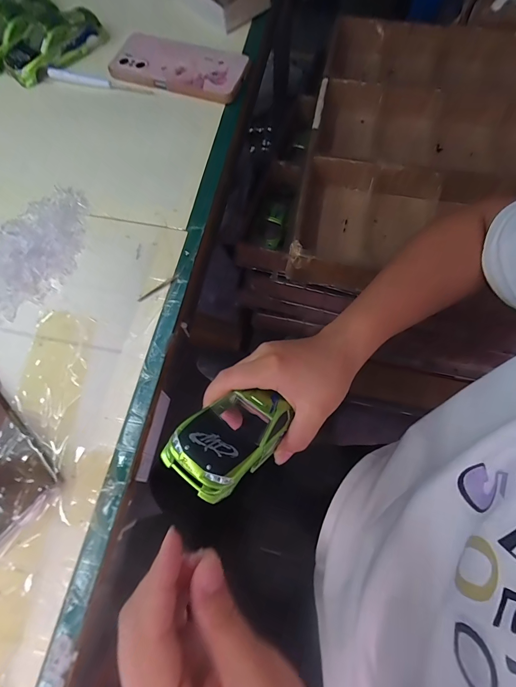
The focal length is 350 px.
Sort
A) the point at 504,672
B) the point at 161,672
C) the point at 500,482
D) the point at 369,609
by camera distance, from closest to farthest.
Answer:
the point at 161,672, the point at 504,672, the point at 500,482, the point at 369,609

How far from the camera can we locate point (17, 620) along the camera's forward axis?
235 millimetres

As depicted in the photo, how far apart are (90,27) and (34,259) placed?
32.1 centimetres

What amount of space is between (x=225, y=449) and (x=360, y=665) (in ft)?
0.87

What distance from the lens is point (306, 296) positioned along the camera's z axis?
50.5 cm

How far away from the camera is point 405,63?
515 mm

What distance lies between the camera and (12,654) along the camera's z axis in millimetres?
229

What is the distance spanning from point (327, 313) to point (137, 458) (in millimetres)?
352

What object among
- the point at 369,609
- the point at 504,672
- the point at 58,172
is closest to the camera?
the point at 504,672

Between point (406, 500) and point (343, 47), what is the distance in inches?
23.49

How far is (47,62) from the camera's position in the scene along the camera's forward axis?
0.41m

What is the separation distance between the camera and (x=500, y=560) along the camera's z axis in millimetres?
211

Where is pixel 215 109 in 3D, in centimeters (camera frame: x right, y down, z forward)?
(-4.8, -26.5, 39.5)

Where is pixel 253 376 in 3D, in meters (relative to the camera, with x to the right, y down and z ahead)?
(-0.003, 0.024, 0.251)

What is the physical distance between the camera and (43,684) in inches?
8.87

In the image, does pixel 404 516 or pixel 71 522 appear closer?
pixel 71 522

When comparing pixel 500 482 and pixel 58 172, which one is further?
pixel 58 172

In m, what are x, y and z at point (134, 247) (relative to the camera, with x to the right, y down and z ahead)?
(-0.120, -0.093, 0.339)

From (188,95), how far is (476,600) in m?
0.53

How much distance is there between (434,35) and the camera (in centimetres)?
43.2

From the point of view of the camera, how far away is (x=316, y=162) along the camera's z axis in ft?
1.42

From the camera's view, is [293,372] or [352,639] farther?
[352,639]
